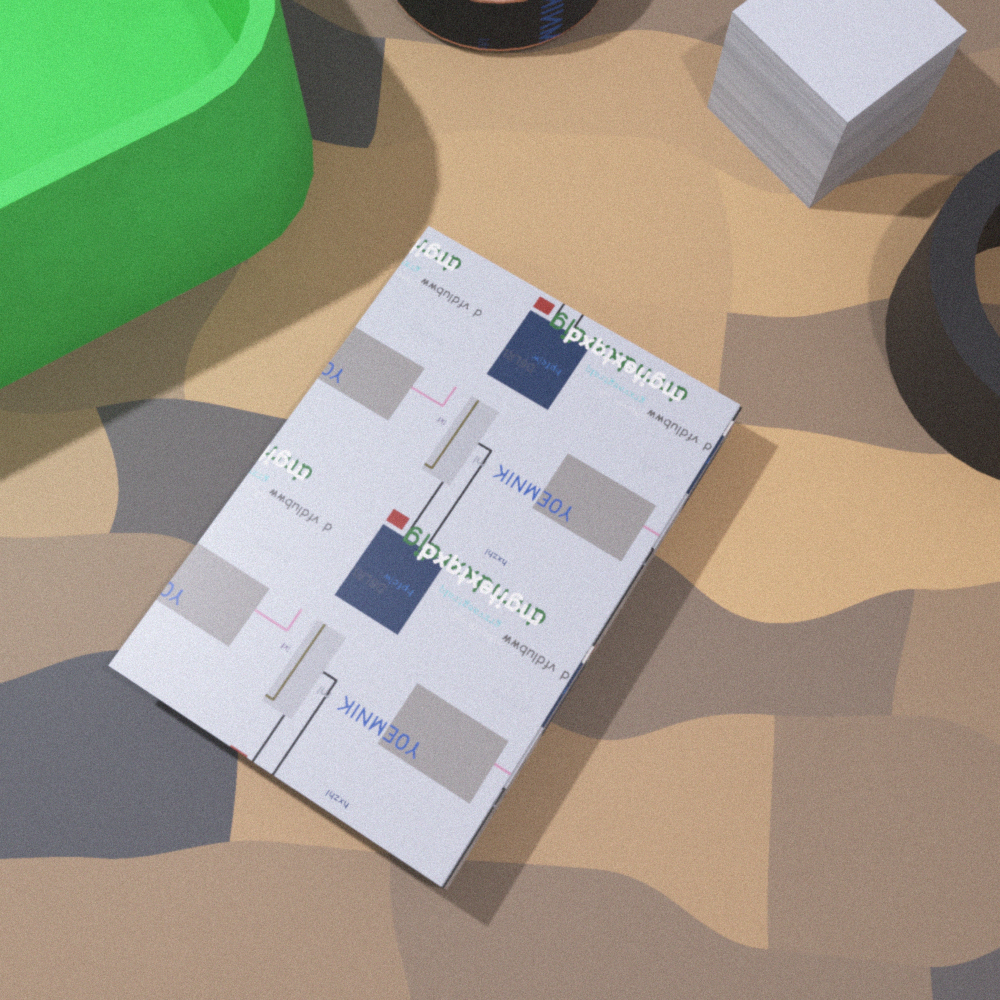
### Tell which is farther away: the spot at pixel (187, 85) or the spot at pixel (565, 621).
spot at pixel (187, 85)

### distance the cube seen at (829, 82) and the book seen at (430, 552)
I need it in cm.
19.3

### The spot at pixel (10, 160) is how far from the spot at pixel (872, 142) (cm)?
29.7

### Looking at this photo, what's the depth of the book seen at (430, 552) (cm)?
40.0

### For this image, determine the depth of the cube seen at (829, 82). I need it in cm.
41.7

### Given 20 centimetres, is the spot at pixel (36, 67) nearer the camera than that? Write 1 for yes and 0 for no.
0

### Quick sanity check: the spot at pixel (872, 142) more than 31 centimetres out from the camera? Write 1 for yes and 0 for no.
1

